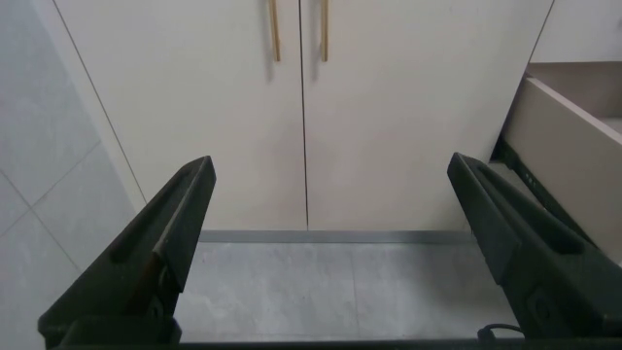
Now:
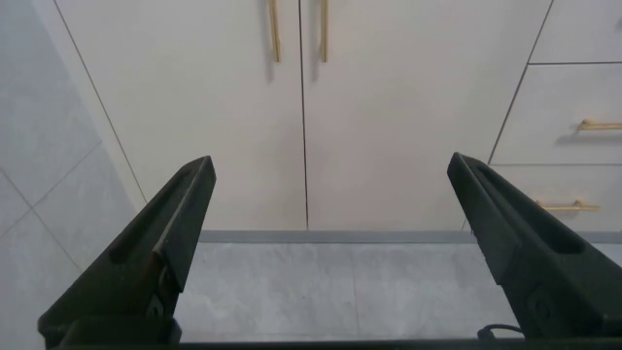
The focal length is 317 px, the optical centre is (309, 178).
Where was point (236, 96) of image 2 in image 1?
[236, 96]
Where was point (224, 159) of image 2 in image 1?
[224, 159]
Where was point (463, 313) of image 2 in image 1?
[463, 313]
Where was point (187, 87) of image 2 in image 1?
[186, 86]
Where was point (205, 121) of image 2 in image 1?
[205, 120]
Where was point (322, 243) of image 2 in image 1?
[322, 243]
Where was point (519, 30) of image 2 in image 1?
[520, 29]
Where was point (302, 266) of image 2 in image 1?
[302, 266]
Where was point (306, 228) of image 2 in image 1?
[306, 229]
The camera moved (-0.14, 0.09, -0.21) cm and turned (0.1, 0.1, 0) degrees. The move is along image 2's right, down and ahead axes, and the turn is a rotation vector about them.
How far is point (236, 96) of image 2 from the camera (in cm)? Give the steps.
In image 1: (236, 96)
Lens distortion: small
Without the rotation = (236, 96) rotated by (-0.1, -0.1, 0) degrees = (235, 97)
Shift in x = 235 − 236 = -1 px, too small to triangulate
Depth by eye ≈ 61.7 cm
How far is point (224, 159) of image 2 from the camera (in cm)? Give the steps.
In image 1: (224, 159)
Lens distortion: small
Without the rotation = (224, 159) rotated by (-0.1, -0.1, 0) degrees = (223, 160)
Shift in x = 223 − 224 = -1 px, too small to triangulate
Depth by eye ≈ 71.4 cm
